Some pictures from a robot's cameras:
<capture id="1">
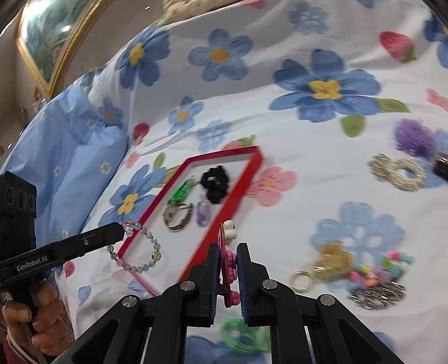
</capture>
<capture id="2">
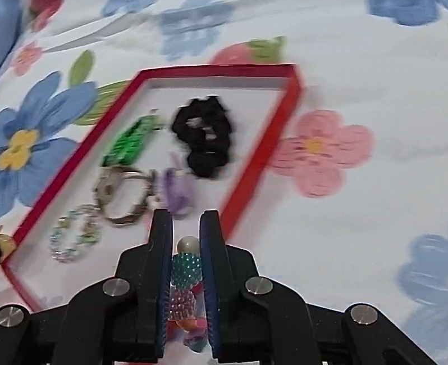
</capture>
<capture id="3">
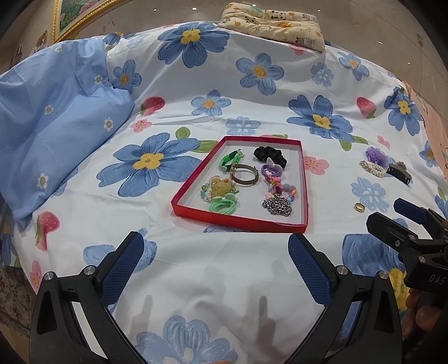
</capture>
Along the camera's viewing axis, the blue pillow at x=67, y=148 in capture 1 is 67.6cm out.
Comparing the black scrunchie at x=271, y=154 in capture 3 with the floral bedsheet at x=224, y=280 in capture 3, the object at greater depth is the black scrunchie.
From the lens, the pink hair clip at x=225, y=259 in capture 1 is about 11.2cm away.
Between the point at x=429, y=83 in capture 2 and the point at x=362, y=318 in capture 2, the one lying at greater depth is the point at x=429, y=83 in capture 2.
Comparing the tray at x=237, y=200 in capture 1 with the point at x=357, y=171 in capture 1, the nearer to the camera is the point at x=357, y=171 in capture 1.
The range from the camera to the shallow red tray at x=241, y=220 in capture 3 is 23.3cm.
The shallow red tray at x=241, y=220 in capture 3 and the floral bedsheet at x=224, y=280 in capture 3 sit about 9.5cm from each other.
